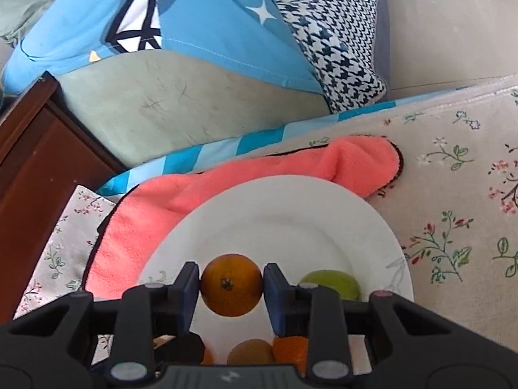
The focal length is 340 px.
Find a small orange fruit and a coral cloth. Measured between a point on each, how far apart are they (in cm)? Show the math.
Small orange fruit: pixel (232, 278), depth ≈ 13.1 cm
Coral cloth: pixel (362, 164), depth ≈ 21.9 cm
Offset in the image plane ≈ 10.3 cm
Depth offset = 21.9 − 13.1 = 8.8 cm
Straight-line distance = √(offset in the image plane² + depth offset²) = √(10.3² + 8.8²) = 13.5 cm
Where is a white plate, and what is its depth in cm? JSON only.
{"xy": [306, 224], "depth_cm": 21.8}
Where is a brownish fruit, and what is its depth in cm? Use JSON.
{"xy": [255, 351], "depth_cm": 16.7}
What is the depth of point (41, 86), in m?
0.388
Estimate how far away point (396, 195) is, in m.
0.210
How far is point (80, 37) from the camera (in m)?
0.318
